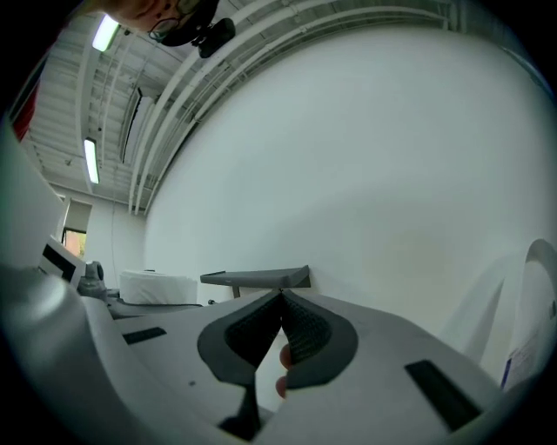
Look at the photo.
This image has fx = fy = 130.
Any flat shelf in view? Yes.
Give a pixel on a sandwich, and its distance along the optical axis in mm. I can't find the sandwich in this picture.
